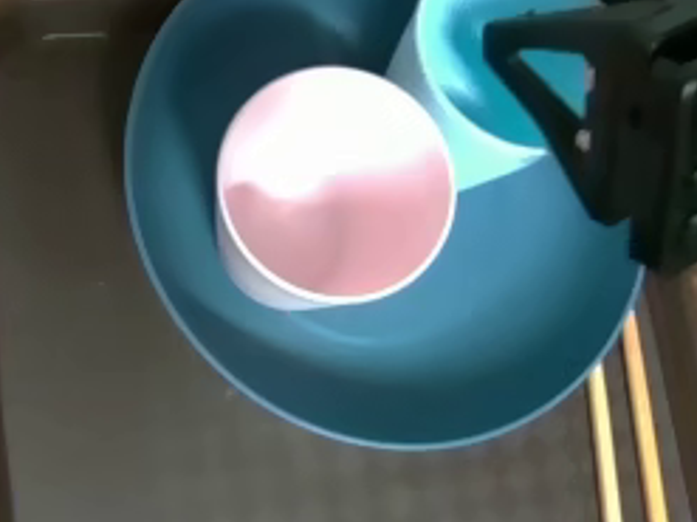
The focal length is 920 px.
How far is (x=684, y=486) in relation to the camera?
1.289ft

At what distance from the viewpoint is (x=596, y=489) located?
15.12 inches

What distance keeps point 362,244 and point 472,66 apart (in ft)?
0.254

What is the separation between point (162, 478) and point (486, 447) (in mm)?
131

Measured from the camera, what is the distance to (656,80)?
244mm

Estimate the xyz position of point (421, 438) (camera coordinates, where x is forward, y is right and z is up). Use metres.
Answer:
(0.322, 0.025, -0.062)

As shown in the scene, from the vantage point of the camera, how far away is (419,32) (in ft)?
1.001

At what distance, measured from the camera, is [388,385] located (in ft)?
1.180

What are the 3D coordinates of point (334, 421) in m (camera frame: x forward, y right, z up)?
(0.320, -0.005, -0.056)

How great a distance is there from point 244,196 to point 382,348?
0.100 meters

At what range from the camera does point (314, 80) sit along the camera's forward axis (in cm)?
29.4

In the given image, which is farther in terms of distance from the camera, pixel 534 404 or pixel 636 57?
pixel 534 404

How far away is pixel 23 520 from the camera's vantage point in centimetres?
32.2

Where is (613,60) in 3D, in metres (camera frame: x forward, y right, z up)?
(0.255, 0.072, 0.054)

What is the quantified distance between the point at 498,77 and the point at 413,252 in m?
0.071

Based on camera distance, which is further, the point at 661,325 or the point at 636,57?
the point at 661,325

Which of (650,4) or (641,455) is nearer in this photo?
(650,4)

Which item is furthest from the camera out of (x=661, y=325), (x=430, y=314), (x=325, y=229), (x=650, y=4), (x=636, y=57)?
(x=661, y=325)

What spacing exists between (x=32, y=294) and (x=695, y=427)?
0.278 metres

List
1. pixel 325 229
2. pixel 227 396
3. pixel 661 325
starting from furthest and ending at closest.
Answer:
pixel 661 325 > pixel 227 396 > pixel 325 229

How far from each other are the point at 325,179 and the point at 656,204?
0.111 m

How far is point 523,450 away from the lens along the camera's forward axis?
37.9cm

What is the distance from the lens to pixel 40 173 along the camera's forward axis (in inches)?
13.77
